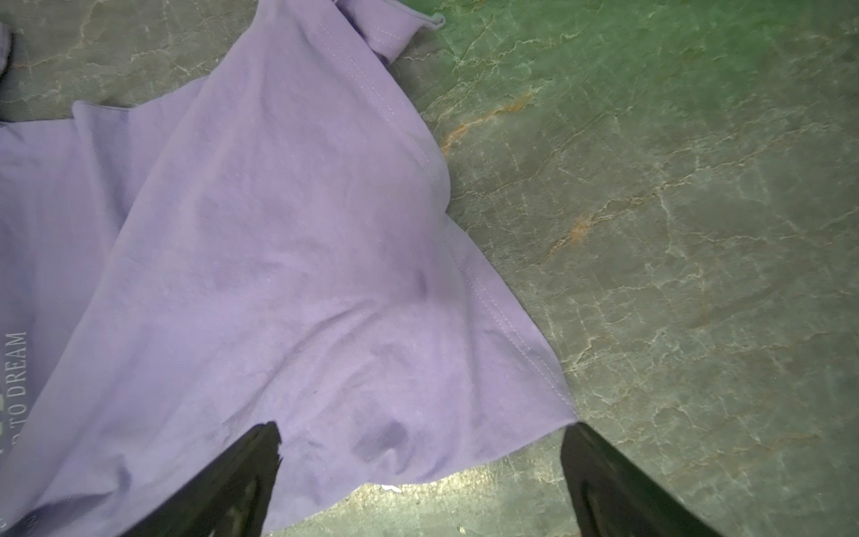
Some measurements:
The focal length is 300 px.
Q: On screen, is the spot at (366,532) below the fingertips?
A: yes
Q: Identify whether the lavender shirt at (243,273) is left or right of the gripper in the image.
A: left
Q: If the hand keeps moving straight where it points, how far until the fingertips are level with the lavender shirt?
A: approximately 13.4 cm
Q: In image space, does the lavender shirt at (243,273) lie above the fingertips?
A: yes
